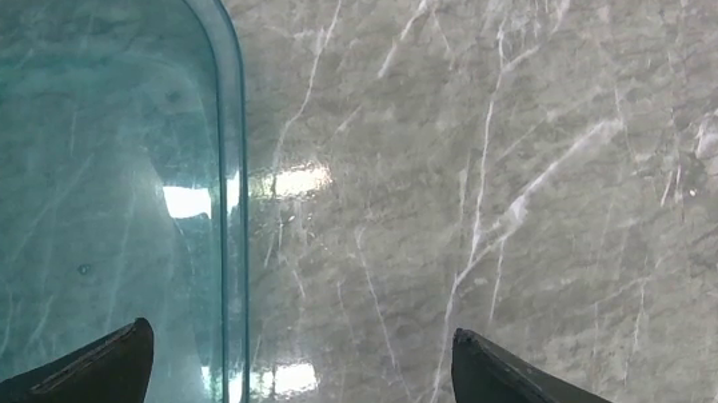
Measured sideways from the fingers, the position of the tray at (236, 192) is 55 mm to the left.
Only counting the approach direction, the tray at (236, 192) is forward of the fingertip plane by 191 mm.
